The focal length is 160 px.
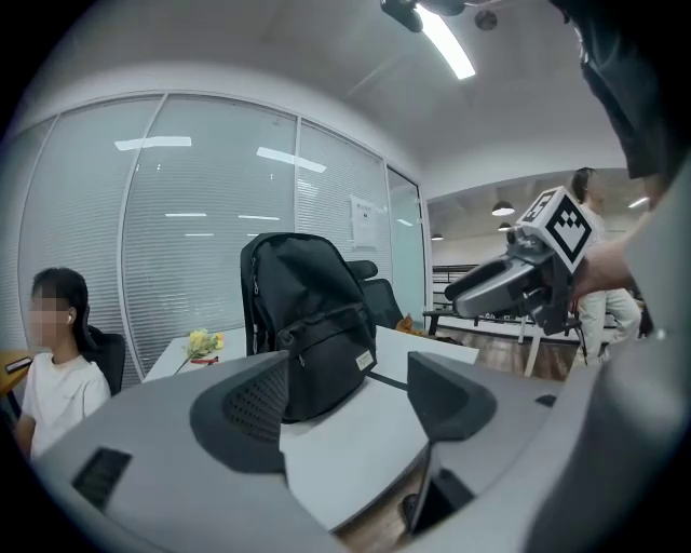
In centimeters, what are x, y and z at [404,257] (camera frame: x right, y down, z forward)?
(72.9, -22.9, 201.3)

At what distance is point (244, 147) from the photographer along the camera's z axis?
0.815m

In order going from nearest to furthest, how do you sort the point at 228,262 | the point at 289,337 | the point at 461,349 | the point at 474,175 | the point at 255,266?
the point at 289,337
the point at 255,266
the point at 461,349
the point at 228,262
the point at 474,175

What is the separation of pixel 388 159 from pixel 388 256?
4.131ft

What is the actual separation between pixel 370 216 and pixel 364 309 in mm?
1376

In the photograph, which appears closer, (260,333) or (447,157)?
(260,333)

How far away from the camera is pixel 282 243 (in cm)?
34.9

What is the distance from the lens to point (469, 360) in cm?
40.6

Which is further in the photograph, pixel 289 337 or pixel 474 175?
pixel 474 175

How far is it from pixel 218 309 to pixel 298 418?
2.753ft

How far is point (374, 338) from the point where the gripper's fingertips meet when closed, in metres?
0.316

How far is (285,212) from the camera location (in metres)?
1.026

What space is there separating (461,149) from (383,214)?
1835 mm

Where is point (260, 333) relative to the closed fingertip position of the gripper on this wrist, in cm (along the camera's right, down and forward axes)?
(-16.7, 5.3, 15.9)

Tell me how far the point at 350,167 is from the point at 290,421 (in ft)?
5.794

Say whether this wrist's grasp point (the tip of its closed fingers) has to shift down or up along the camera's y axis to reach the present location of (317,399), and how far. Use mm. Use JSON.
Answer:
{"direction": "down", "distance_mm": 186}

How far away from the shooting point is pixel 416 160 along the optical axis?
223.4cm

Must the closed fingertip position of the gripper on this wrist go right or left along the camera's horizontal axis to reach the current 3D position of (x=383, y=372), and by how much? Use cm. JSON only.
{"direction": "right", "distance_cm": 9.9}

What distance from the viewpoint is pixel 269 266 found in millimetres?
302

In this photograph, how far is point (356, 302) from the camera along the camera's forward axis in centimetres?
38.2

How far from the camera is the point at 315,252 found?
1.237 ft

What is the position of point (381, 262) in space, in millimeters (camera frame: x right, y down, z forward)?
(358, -130, 1672)

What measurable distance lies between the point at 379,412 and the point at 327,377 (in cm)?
13.9

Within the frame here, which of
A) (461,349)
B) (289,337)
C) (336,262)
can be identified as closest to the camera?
(289,337)

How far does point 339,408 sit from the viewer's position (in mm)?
300

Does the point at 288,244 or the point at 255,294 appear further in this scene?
the point at 288,244

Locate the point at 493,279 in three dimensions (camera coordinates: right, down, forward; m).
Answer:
(0.171, 0.004, 0.152)
